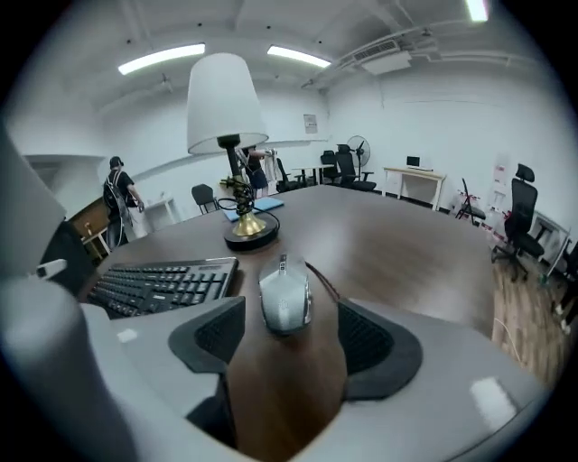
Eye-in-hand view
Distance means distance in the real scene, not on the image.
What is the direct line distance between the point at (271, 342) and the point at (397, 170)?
It comes to 2818 mm.
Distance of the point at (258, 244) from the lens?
It's roughly 279 mm from the lens.
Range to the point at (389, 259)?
Depth: 202 mm.
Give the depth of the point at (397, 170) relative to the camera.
Somewhere near 1852 mm.
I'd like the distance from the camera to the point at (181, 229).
Somewhere near 446 mm.
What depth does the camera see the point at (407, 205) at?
Around 397 mm.
